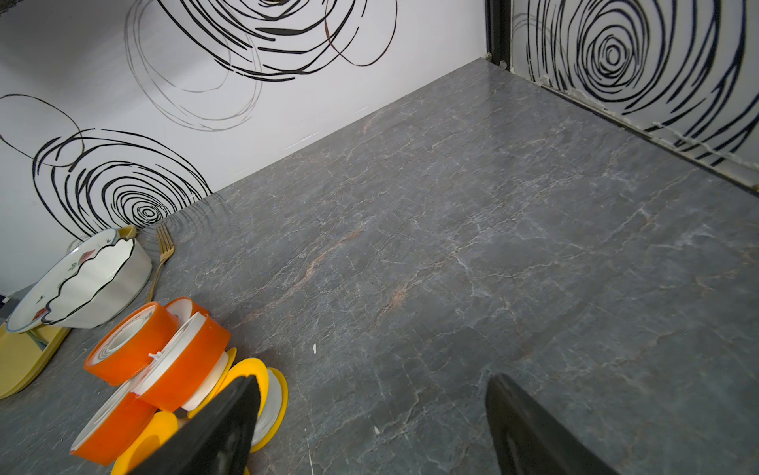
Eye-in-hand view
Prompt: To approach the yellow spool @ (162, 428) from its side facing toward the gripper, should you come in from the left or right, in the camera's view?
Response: Right.

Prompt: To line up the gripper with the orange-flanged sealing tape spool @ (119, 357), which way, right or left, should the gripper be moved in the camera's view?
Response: Left.

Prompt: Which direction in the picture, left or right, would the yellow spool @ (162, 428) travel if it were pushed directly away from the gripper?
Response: Left.

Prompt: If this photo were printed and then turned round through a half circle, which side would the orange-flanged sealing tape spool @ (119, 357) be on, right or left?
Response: Right.

